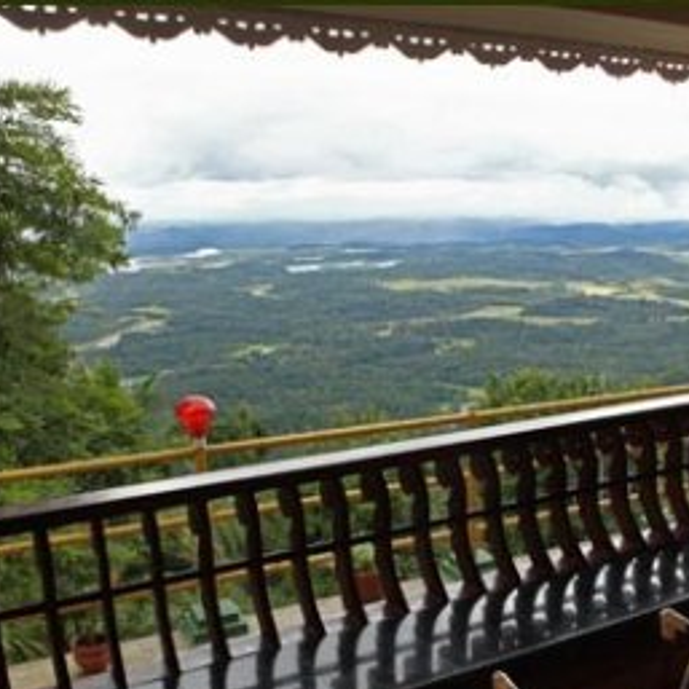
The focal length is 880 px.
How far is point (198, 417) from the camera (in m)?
4.02
